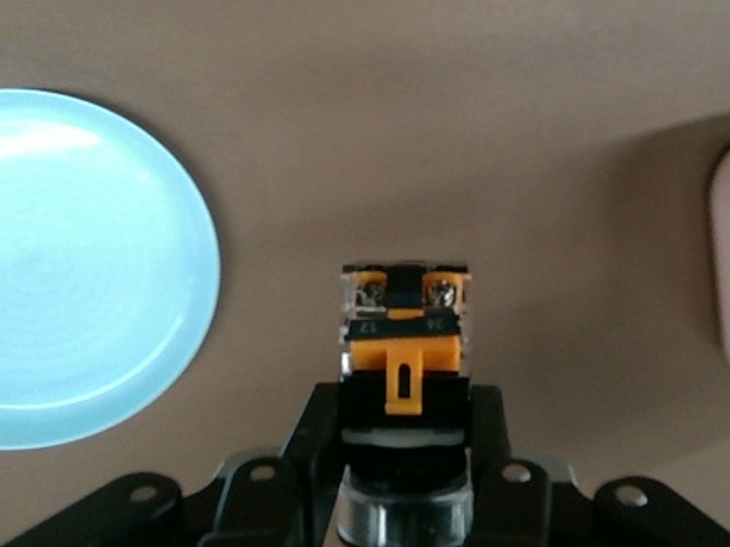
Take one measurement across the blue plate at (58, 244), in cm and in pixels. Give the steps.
Physical size ≈ 18.3 cm
Edge pixels: (59, 95), (59, 442)
Size in pixels = 442 - 95 = 347 px
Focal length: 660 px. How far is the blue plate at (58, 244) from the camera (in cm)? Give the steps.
Distance = focal length * physical size / size in pixels = 660 * 18.3 / 347 = 34.8 cm
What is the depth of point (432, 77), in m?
0.406
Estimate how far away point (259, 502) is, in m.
0.109
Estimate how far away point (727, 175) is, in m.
0.459
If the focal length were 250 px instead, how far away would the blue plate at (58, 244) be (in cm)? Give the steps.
Distance = focal length * physical size / size in pixels = 250 * 18.3 / 347 = 13.2 cm
